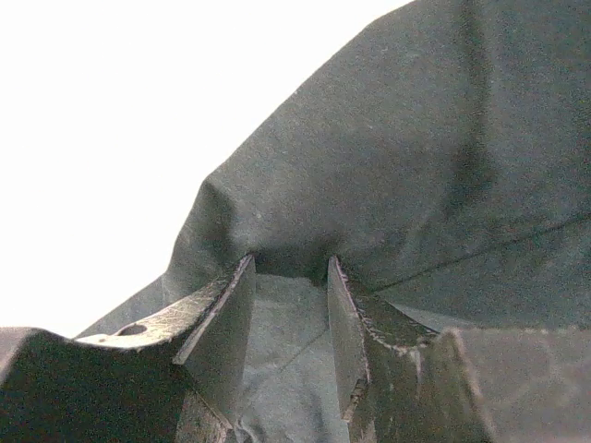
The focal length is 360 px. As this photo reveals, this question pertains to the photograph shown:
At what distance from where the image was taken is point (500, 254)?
131mm

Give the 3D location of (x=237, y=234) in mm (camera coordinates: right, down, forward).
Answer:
(-26, 6, 146)

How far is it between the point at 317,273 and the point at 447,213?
5.7 centimetres

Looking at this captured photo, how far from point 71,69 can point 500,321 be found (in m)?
0.196

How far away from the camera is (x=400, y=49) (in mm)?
108

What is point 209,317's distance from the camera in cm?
8.5

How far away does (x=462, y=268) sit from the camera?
5.40 inches

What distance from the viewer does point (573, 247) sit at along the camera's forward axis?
4.80 inches

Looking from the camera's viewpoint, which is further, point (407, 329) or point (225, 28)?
point (225, 28)

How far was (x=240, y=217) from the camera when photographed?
0.143m

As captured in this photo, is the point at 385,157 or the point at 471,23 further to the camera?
the point at 385,157

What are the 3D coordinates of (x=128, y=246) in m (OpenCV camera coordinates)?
(-0.087, 0.014, 0.180)

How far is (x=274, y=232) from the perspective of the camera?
0.139 m

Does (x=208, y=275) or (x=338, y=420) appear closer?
(x=208, y=275)

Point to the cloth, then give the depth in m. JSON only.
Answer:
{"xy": [443, 166], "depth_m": 0.119}

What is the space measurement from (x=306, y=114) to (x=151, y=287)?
0.409 ft

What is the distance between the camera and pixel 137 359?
0.157 feet

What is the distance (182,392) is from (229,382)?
4.2cm
